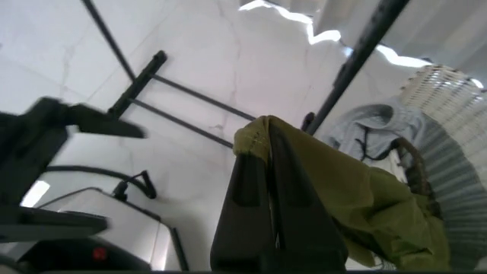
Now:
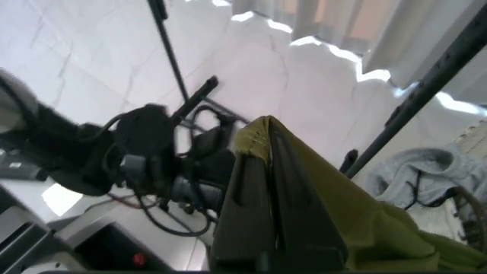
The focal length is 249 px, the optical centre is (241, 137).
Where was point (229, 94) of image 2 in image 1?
[181, 69]
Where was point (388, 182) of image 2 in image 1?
[340, 141]
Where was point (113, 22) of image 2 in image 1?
out of view
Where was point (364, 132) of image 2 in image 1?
[319, 95]
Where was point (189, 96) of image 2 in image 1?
[136, 75]
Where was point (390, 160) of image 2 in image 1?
[340, 121]
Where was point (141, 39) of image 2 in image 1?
[72, 14]
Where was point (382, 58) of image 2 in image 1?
[331, 18]
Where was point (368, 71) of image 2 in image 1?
[319, 33]
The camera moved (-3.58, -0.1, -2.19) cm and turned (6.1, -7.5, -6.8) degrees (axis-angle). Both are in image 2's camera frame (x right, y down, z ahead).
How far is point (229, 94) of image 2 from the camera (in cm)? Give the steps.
In image 1: (181, 69)
Lens distortion: small
Without the rotation = (181, 69) rotated by (-6.1, 7.5, 6.8) degrees = (222, 93)
Parallax in x = 222 - 229 = -7 px, too small to triangulate
Depth by eye ≈ 118.7 cm
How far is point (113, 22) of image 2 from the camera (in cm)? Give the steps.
In image 1: out of view, so can't triangulate
Depth by eye ≈ 151.2 cm
